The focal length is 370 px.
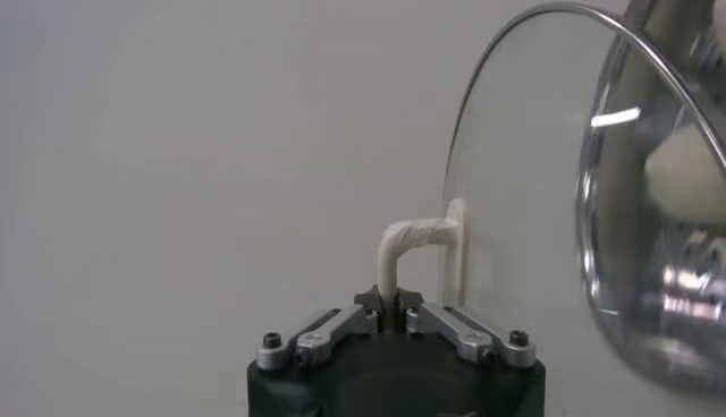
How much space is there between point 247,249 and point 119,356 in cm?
23.7

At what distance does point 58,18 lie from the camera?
23.20 inches

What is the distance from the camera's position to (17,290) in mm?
547

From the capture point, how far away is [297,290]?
1.731 ft

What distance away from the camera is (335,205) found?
53.8 centimetres

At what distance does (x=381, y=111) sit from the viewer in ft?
1.801

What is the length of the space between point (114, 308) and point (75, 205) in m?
0.166

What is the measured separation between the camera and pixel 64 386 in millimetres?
526

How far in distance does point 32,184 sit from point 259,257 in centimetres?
37.3

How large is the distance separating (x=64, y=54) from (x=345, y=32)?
445 millimetres

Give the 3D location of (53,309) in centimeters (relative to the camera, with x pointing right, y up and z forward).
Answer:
(-45.3, -14.6, 53.8)

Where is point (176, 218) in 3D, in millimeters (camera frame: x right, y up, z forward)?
(-276, -12, 544)

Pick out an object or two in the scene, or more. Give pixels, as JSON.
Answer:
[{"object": "steamer wall", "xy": [669, 238]}]

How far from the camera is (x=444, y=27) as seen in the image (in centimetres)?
55.6

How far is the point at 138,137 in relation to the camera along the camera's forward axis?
558 mm
